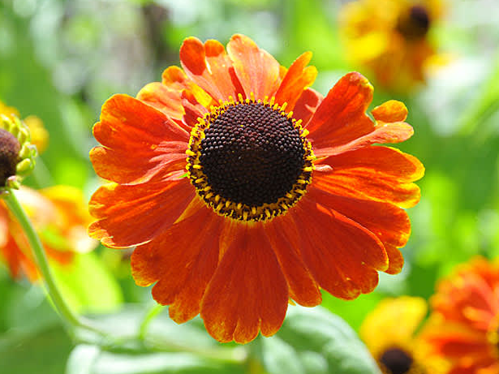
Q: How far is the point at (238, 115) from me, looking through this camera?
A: 14.5 centimeters.
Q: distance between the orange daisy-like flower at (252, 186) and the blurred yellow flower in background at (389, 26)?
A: 18.8 centimeters.
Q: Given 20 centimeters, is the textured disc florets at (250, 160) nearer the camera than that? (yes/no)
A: Yes.
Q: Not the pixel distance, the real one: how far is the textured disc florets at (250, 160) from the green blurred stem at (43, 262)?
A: 4.0 centimeters.
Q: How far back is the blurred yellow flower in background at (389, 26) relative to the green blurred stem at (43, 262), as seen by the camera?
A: 16.2 centimeters.
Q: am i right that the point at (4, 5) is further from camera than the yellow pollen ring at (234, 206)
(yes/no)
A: Yes.
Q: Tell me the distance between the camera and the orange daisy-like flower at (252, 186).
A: 14.5 centimeters.
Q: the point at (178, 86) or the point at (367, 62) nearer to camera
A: The point at (178, 86).
